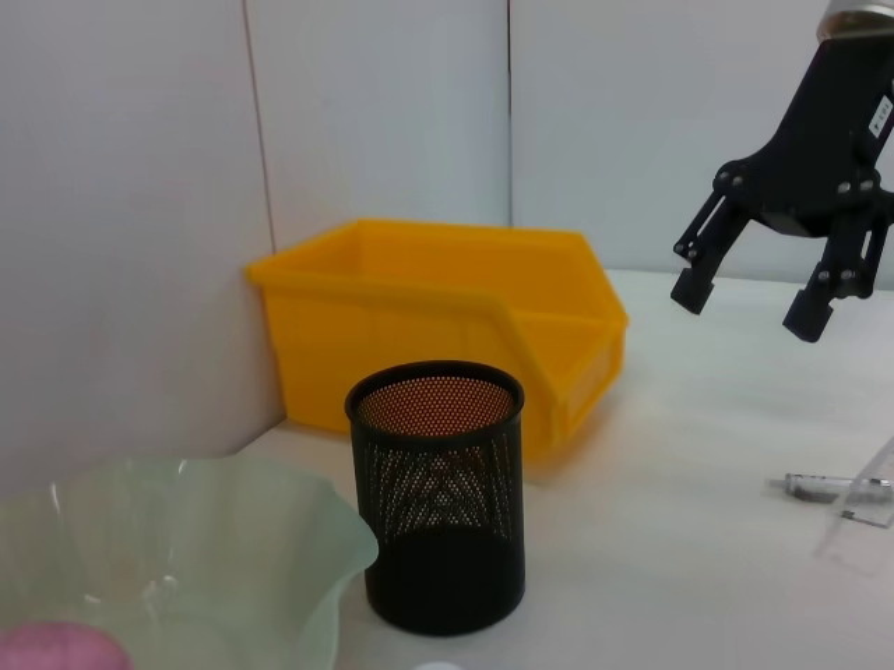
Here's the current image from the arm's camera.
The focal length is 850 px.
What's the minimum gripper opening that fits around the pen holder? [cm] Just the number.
7.5

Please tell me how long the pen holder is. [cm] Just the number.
13.0

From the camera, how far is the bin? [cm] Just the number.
48.8

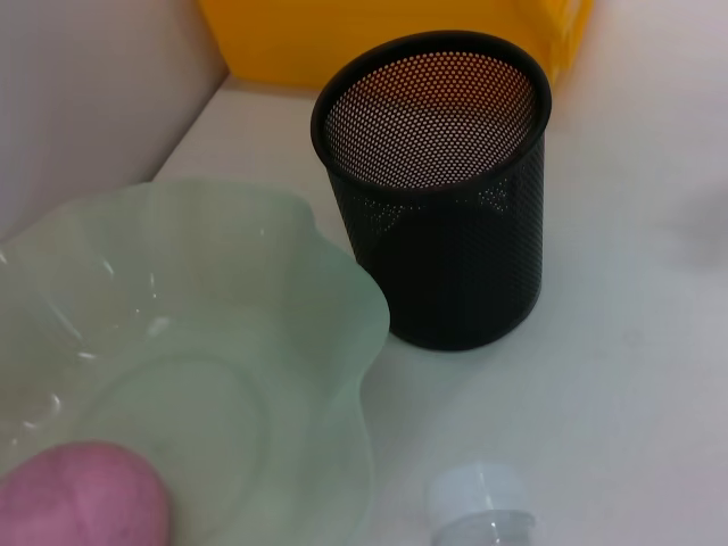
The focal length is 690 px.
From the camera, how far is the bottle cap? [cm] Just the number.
25.8

